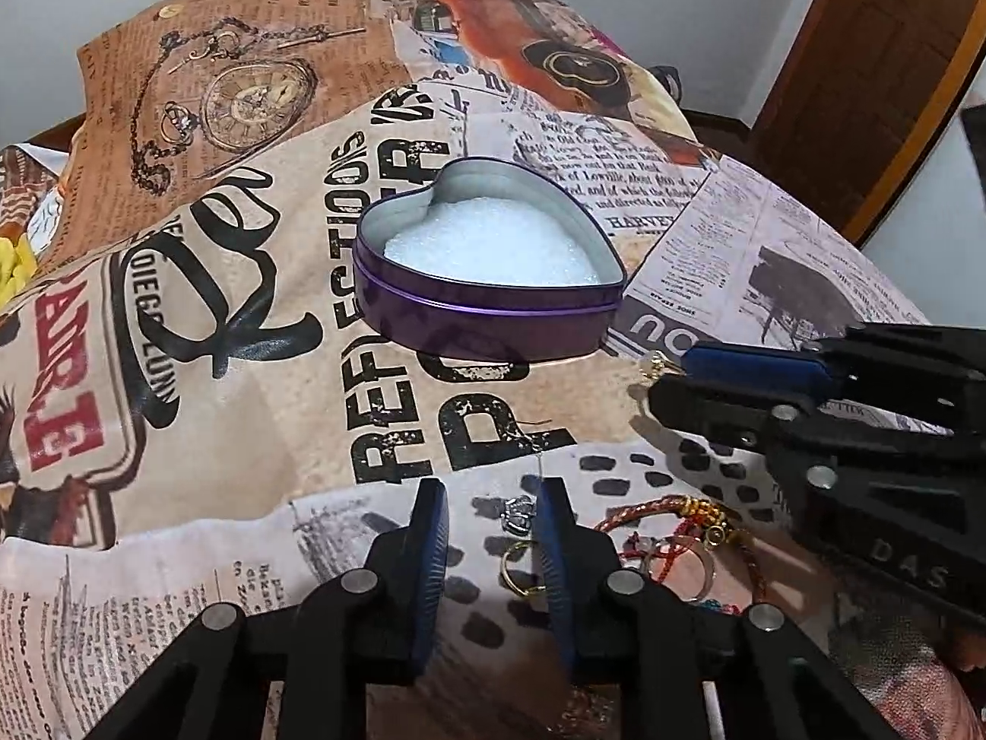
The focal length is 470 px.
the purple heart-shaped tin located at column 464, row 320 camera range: 15.6 cm
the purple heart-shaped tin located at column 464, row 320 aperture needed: 9.9 cm
